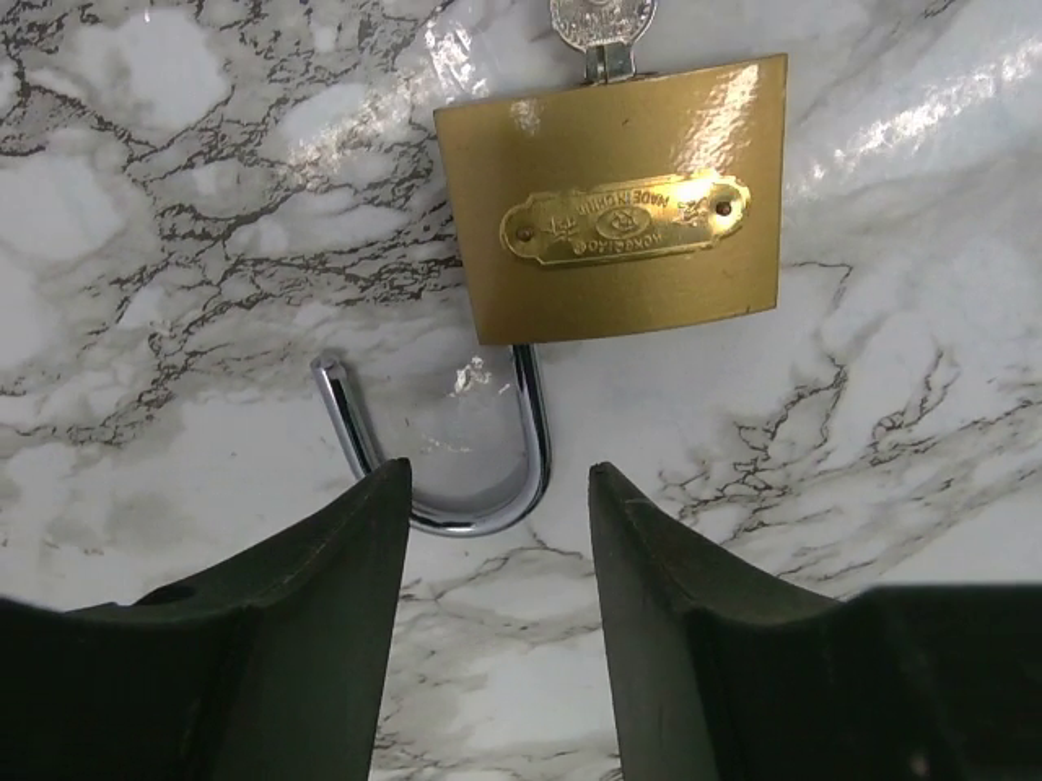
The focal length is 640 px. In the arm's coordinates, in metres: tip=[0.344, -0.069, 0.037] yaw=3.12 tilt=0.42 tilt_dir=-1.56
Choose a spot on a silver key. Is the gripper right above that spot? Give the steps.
Silver key: pixel (603, 28)
Where the gripper would land: (502, 429)
Gap right in the image ≈ 0.021 m
Gap up in the image ≈ 0.092 m
Image right, in the arm's axes = (cos(yaw), sin(yaw)) = (cos(3.12), sin(3.12)) = (-1.000, 0.022)
Image up, in the arm's axes = (-sin(yaw), cos(yaw)) = (-0.022, -1.000)
Move = gap right · image right + gap up · image up = 0.021 · (-1.000, 0.022) + 0.092 · (-0.022, -1.000) = (-0.023, -0.092) m
New position = tip + move = (0.344, -0.069) + (-0.023, -0.092) = (0.321, -0.161) m
Length of the move = √((-0.023)² + (-0.092)²) = 0.095 m
Lined up (within 0.02 m)? 0.095 ≥ 0.02, so no
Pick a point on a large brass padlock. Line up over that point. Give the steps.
Large brass padlock: pixel (616, 202)
Where the gripper would land: (502, 429)
Gap right in the image ≈ 0.024 m
Gap up in the image ≈ 0.063 m
Image right, in the arm's axes = (cos(yaw), sin(yaw)) = (cos(3.12), sin(3.12)) = (-1.000, 0.022)
Image up, in the arm's axes = (-sin(yaw), cos(yaw)) = (-0.022, -1.000)
Move = gap right · image right + gap up · image up = 0.024 · (-1.000, 0.022) + 0.063 · (-0.022, -1.000) = (-0.025, -0.062) m
New position = tip + move = (0.344, -0.069) + (-0.025, -0.062) = (0.319, -0.131) m
Length of the move = √((-0.025)² + (-0.062)²) = 0.067 m
Lined up before moving (within 0.02 m)? 0.067 ≥ 0.02, so no
